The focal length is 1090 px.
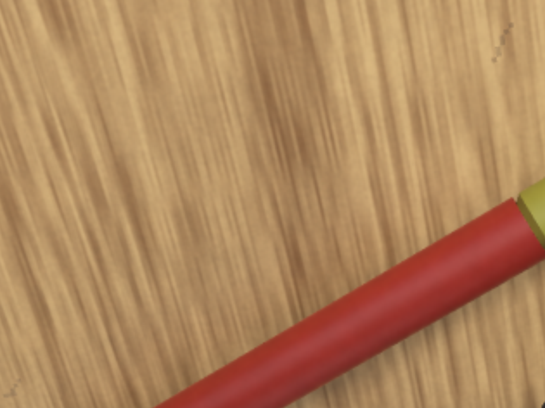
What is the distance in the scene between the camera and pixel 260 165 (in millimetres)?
141

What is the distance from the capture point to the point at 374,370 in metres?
0.154

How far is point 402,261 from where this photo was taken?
143 millimetres

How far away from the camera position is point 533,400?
0.512 feet

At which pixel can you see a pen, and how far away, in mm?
(319, 350), 142 mm

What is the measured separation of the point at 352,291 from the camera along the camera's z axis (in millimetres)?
145
